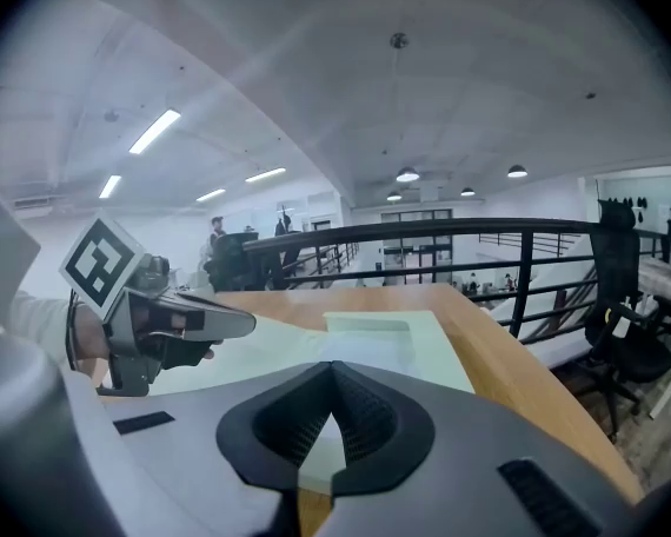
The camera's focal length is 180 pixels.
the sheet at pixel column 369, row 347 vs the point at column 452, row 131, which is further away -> The point at column 452, row 131.
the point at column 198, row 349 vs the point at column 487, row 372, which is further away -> The point at column 487, row 372.
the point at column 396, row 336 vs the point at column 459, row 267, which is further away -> The point at column 459, row 267.
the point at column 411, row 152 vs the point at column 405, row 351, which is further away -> The point at column 411, row 152.
